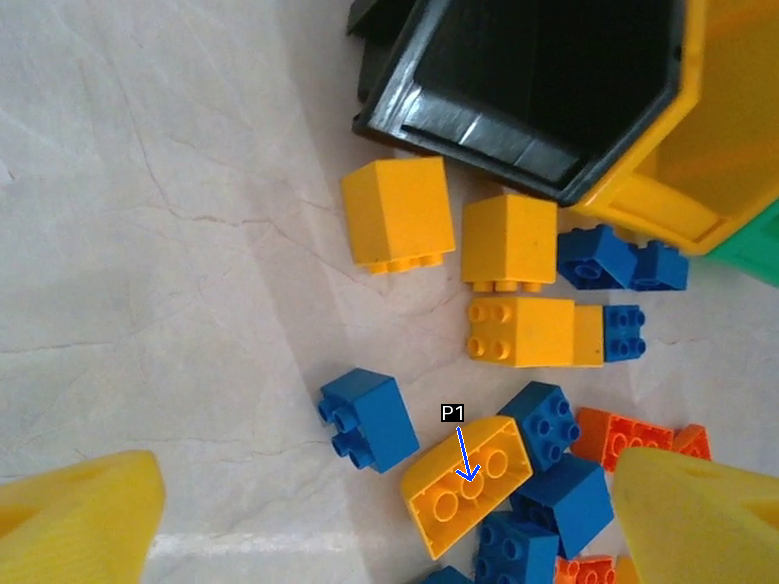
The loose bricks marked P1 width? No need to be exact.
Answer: 37 millimeters.
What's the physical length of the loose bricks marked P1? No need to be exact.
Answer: 62 millimeters.
